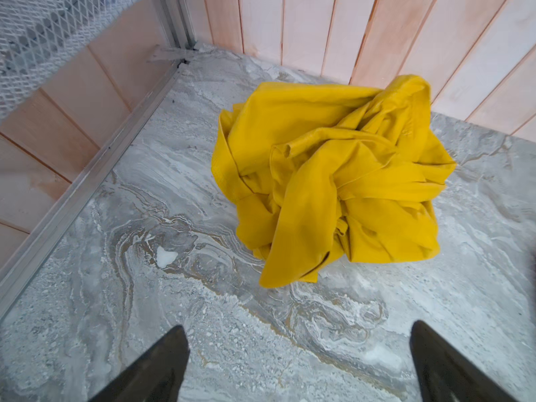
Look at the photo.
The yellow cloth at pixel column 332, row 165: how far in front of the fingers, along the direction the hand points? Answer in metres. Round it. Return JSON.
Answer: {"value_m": 0.13}
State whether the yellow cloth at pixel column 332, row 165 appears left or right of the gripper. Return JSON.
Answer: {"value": "right"}
